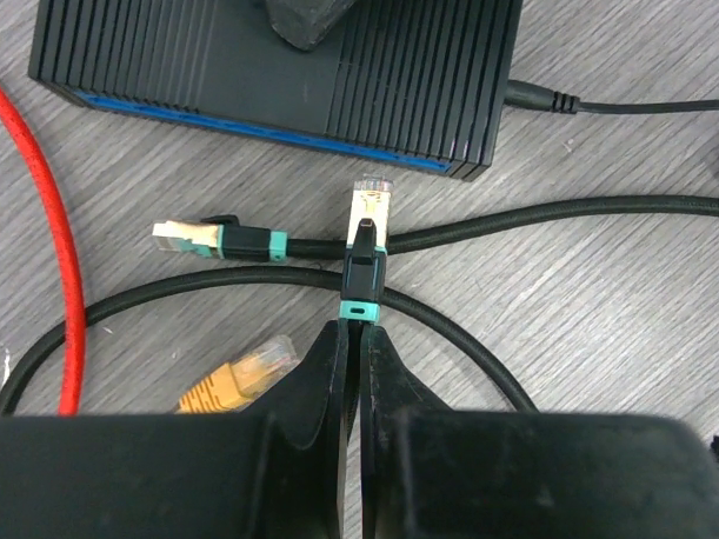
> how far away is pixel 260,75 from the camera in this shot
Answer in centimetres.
15 centimetres.
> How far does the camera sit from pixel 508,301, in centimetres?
18 centimetres.
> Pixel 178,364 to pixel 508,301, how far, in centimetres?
12 centimetres.
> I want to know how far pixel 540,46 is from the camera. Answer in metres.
0.18 metres.
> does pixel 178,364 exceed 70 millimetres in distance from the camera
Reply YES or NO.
YES.
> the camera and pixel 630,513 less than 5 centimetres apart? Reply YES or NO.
YES.
